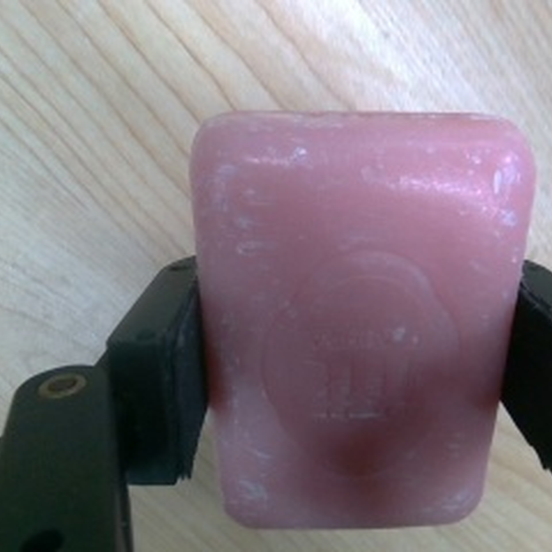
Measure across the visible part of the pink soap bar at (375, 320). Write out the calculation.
Actual span ≈ 4.5 cm
Endpoints: (205, 320), (509, 320)
Span in pixels = 509 − 205 = 304 px
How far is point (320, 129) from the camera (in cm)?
6.5
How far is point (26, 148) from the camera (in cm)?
12.5
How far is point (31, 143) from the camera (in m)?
0.125
